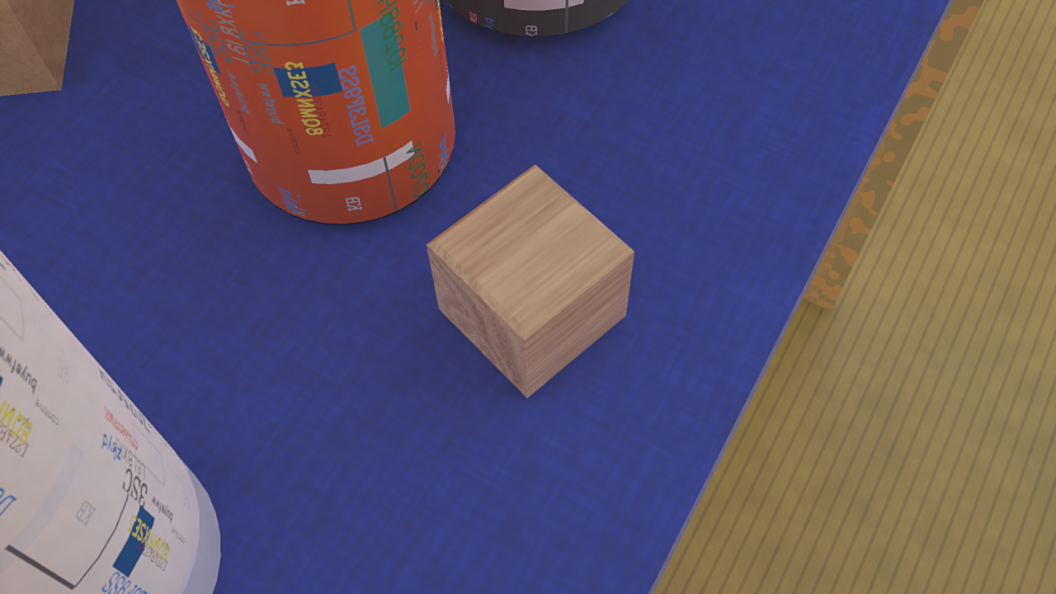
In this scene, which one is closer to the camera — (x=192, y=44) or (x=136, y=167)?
(x=136, y=167)

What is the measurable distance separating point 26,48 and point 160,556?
0.491 feet

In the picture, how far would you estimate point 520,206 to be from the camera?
21.6cm

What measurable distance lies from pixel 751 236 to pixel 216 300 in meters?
0.13

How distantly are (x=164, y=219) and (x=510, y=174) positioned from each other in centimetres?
8.6

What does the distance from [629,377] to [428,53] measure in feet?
0.27

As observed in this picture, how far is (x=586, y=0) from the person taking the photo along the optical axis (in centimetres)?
26.6

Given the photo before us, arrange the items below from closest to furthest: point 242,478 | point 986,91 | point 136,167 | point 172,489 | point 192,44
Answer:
point 172,489, point 242,478, point 136,167, point 192,44, point 986,91

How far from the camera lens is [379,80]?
209 mm

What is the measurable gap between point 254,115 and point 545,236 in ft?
0.22

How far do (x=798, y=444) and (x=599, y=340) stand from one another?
0.92m

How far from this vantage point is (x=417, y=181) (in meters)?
0.24

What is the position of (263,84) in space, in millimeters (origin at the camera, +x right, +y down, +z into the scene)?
(-53, -42, 204)

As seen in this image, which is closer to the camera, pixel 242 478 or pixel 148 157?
pixel 242 478

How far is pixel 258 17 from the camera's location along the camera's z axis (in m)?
0.19

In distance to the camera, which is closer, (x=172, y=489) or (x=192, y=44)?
(x=172, y=489)

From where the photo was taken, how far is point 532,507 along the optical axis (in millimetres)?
215

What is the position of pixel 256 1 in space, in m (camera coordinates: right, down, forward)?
(-0.049, -0.053, 0.184)

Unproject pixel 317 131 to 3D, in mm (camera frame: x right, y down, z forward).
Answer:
(-44, -35, 216)

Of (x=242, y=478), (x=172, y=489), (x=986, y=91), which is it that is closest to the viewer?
(x=172, y=489)

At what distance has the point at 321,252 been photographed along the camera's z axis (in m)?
0.25

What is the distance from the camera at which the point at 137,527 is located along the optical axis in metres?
0.17

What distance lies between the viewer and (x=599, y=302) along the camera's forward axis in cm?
21.7
